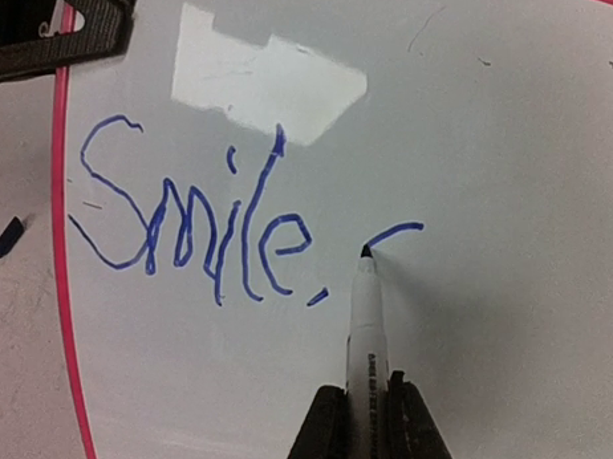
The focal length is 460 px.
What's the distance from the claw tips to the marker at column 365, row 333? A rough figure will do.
2 centimeters
